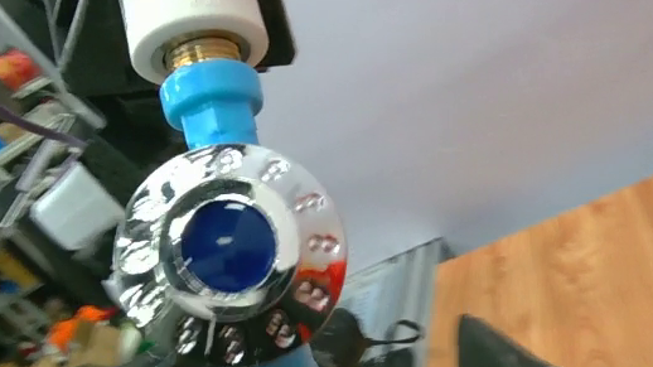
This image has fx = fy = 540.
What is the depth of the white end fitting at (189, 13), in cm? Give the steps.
Actual span: about 3.4 cm
Edge pixels: (125, 26), (255, 1)
Apparent span = sqrt((255 - 125)^2 + (26 - 1)^2) = 132 px
Distance from the camera = focal length * actual span / apparent span = 540 * 3.4 / 132 = 13.9 cm
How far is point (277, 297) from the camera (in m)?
0.088
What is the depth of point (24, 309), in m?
3.678
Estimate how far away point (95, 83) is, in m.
0.187
